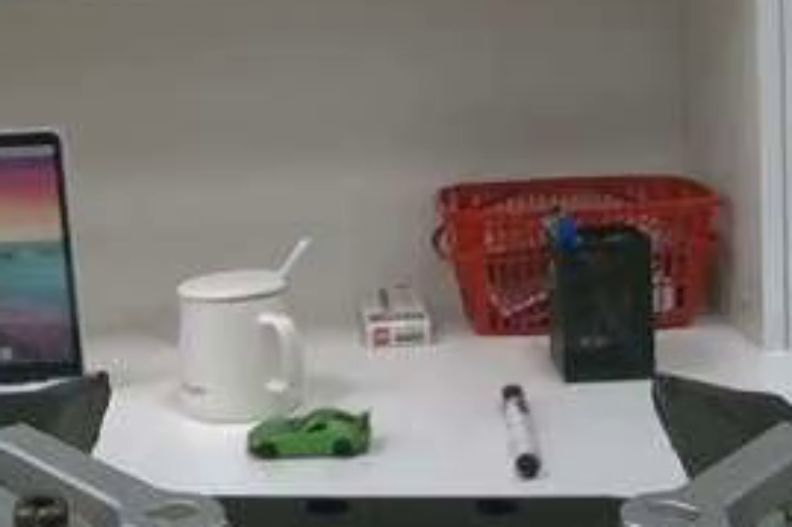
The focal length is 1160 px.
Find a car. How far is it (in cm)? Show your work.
Position in the image: (310, 434)
Endpoints: (248, 432), (372, 432)
Size in pixels = 372 − 248 = 124 px
Actual size ≈ 8.4 cm
Depth = focal length × actual size / size in pixels = 1160 × 8.4 / 124 = 78.6 cm
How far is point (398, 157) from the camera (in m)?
1.18
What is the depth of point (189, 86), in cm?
117.9
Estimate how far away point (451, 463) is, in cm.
74.0
